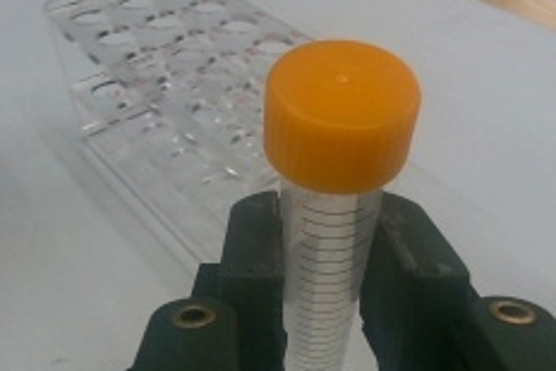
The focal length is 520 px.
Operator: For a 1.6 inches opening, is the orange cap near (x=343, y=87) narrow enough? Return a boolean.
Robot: True
